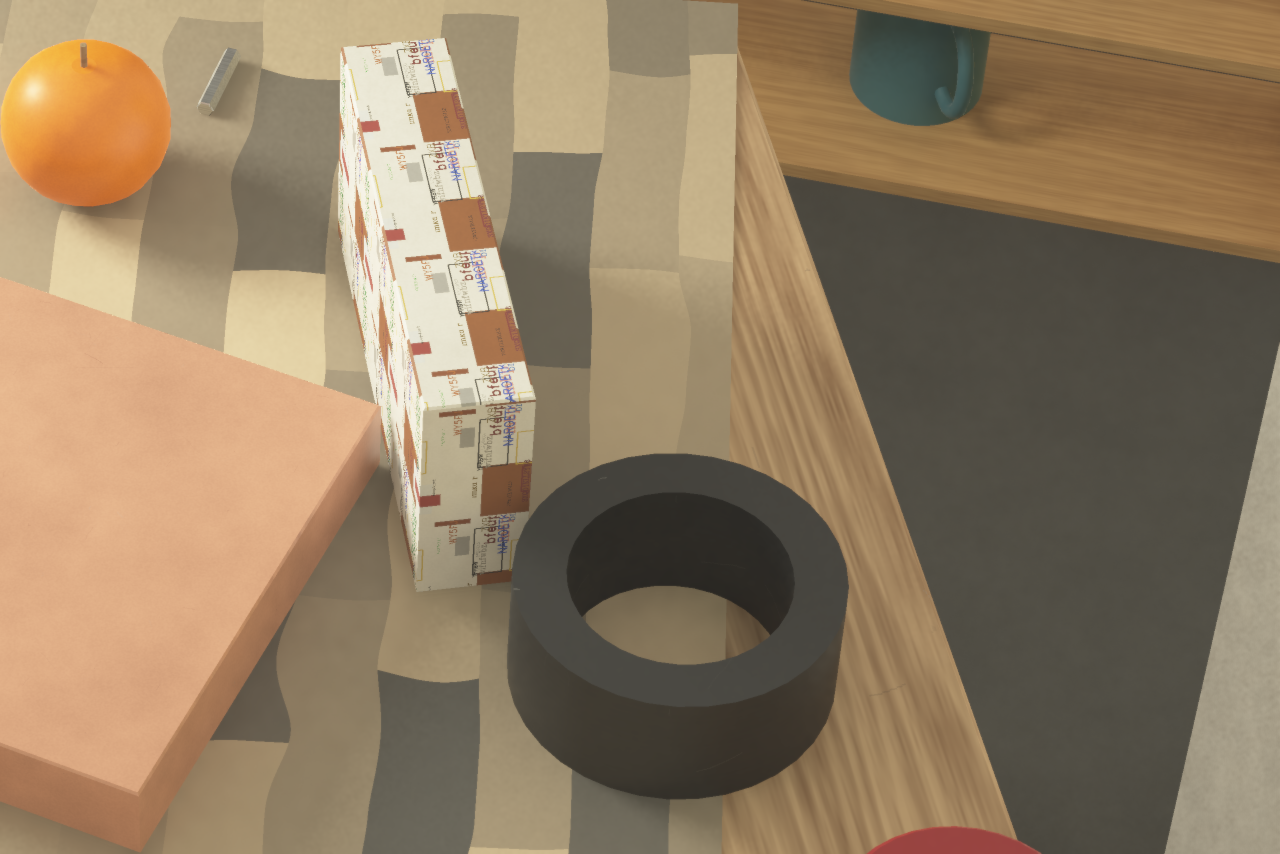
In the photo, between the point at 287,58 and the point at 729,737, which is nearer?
the point at 729,737

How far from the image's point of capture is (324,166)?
1.771 m

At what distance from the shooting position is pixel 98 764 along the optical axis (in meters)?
1.532

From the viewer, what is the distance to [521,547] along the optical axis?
5.194 ft

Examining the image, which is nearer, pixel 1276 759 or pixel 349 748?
pixel 349 748

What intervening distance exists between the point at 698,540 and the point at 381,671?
0.383 ft

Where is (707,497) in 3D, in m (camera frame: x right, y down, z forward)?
(0.023, 0.024, 1.604)

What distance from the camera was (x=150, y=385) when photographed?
164.7 centimetres

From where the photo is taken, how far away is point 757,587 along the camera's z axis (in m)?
1.620

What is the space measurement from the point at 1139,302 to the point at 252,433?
4.431 feet

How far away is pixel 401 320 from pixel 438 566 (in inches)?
3.49

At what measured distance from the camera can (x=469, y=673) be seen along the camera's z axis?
5.273 ft

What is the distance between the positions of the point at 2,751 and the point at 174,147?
317mm

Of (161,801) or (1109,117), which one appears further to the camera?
(1109,117)

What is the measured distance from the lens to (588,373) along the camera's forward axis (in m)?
1.706

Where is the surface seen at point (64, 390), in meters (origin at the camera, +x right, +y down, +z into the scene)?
(-0.199, -0.013, 1.643)

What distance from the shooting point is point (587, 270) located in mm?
1742
